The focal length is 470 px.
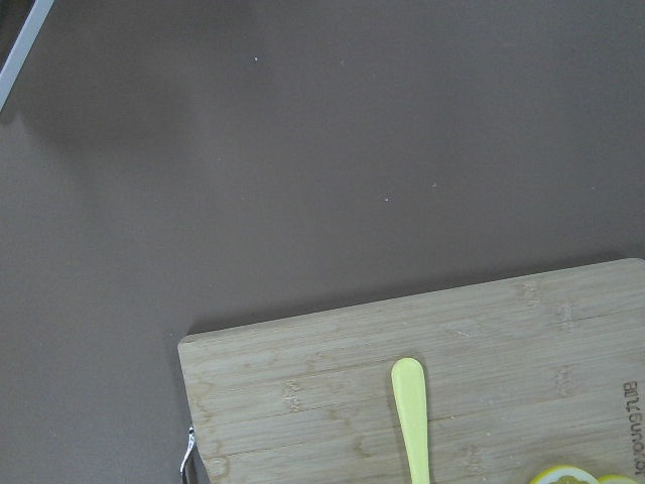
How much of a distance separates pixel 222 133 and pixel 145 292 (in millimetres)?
125

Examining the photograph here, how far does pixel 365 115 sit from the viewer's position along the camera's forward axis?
0.330 m

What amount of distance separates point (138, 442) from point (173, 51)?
10.97 inches

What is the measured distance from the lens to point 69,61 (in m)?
0.325

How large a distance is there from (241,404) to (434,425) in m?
0.134

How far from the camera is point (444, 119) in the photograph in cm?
33.1

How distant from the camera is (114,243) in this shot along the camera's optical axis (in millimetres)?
332

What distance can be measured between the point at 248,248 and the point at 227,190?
0.044 metres

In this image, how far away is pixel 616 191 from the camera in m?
0.335

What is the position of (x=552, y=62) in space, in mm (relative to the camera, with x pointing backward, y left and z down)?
(-330, -162, -129)

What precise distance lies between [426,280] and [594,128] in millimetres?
161

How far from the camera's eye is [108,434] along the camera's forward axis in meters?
0.338

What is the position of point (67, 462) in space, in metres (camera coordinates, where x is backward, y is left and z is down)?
(-0.339, 0.186, 0.158)

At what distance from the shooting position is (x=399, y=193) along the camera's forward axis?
333mm

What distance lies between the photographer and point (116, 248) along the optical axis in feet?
1.089

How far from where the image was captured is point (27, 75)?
0.325 metres

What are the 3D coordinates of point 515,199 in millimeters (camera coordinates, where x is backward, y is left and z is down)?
(-335, -137, -33)

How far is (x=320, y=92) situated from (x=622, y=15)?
220mm
